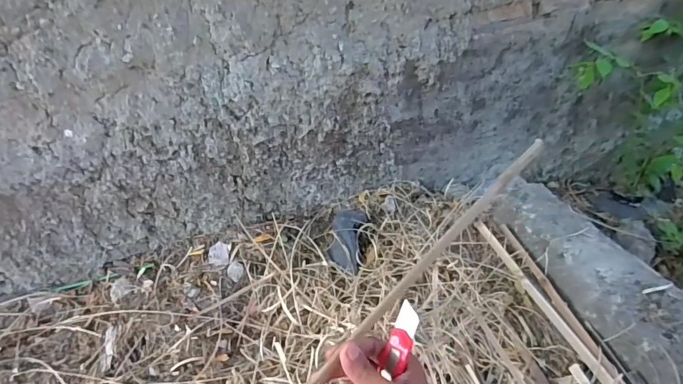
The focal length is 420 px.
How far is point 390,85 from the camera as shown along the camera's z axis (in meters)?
1.109

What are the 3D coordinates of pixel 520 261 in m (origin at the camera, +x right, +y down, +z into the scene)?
(0.451, 0.174, 1.042)

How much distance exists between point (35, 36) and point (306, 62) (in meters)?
0.527

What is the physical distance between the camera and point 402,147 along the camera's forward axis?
49.19 inches

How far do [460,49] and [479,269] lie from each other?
1.936 ft

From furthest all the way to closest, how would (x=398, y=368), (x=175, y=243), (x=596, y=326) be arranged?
1. (x=175, y=243)
2. (x=596, y=326)
3. (x=398, y=368)

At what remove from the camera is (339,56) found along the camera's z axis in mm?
1008

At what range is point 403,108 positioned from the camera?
1.173 m

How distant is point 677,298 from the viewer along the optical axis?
879 millimetres

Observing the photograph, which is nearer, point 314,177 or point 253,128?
point 253,128

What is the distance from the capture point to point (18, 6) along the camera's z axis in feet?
2.529

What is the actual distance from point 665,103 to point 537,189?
17.63 inches

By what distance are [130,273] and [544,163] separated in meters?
1.392

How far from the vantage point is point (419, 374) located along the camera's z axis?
37.3 cm

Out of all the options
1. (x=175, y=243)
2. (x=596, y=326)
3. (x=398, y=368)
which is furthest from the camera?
(x=175, y=243)

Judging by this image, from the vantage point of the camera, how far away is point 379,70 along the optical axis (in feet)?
3.532

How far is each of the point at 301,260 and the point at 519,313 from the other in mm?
554

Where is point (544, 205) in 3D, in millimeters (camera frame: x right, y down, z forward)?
(559, 37, 1144)

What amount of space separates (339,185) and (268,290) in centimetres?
36.7

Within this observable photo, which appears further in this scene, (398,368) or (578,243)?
(578,243)

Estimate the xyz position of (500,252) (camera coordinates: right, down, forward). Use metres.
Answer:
(0.414, 0.156, 1.077)

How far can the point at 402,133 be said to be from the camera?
1.222m

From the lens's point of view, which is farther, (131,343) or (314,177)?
(314,177)
